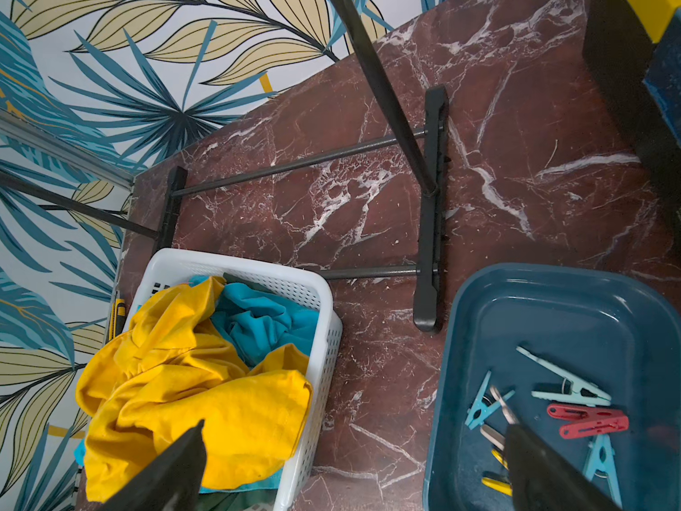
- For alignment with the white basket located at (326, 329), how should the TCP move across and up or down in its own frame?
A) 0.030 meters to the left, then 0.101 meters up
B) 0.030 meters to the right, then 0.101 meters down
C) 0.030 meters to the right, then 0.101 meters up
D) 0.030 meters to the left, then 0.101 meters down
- D
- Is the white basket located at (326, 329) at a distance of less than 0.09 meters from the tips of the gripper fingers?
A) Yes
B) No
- B
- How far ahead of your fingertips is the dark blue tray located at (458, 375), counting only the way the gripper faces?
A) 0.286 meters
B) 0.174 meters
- B
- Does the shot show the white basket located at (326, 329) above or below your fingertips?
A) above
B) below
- A
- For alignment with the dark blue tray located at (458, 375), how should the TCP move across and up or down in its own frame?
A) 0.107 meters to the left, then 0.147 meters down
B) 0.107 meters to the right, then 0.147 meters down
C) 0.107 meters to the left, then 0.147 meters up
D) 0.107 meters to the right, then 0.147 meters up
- B
